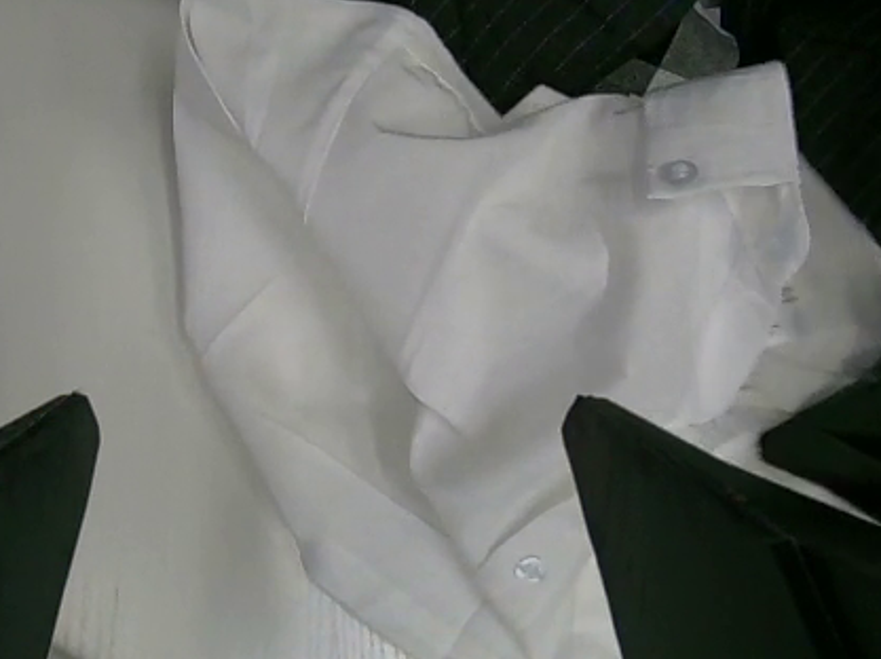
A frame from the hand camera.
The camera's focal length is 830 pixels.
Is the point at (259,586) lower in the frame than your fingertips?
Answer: Yes.
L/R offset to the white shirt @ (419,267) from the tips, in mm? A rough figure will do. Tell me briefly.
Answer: Should be 26 millimeters right.
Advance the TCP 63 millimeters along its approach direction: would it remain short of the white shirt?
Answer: Yes.
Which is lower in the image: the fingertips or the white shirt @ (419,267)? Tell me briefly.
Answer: In the image, the fingertips appear lower than the white shirt @ (419,267).
